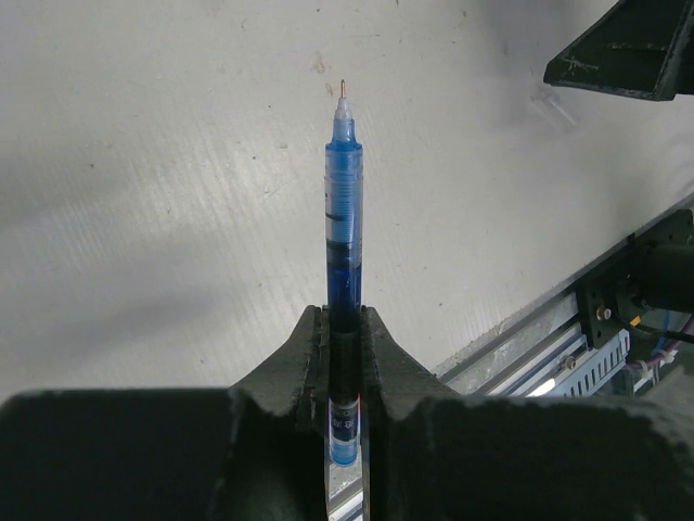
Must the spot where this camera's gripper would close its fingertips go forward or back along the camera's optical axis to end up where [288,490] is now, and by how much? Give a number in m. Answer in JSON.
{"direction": "back", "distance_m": 0.087}

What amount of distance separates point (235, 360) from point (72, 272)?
0.279 feet

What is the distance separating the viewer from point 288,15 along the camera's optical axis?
214 mm

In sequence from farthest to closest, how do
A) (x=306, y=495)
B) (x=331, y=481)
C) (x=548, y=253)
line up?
(x=548, y=253), (x=331, y=481), (x=306, y=495)

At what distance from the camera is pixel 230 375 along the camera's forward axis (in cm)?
21.8

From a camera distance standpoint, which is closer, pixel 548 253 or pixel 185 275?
pixel 185 275

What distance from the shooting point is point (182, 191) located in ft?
0.649

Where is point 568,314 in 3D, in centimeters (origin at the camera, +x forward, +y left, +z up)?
(36.8, -19.3, -4.3)

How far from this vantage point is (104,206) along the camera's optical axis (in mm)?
182

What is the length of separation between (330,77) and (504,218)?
0.531 ft

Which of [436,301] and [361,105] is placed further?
[436,301]

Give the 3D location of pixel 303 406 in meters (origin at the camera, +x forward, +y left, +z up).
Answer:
(0.067, 0.007, -0.022)

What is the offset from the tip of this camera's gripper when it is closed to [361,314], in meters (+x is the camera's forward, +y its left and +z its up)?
(-0.015, -0.004, 0.002)

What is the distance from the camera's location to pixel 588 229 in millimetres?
362

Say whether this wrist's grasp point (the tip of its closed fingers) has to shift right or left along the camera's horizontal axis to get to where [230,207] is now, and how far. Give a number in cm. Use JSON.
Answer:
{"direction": "left", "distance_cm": 5.8}

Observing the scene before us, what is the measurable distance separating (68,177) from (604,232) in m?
0.399

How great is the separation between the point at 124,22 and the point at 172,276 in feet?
0.364

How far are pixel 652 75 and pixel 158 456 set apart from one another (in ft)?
0.917

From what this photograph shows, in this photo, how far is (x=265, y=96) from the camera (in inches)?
8.35

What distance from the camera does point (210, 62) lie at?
0.649 feet

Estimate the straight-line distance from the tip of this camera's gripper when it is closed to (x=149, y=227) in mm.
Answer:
106

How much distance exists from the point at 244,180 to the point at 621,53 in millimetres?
216

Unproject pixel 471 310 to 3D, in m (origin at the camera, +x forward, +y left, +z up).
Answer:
(0.301, -0.087, -0.033)

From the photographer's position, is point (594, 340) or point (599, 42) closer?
point (599, 42)

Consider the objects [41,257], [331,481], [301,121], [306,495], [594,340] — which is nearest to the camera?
[306,495]

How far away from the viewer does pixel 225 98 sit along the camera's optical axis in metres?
0.202

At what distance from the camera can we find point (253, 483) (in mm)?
47
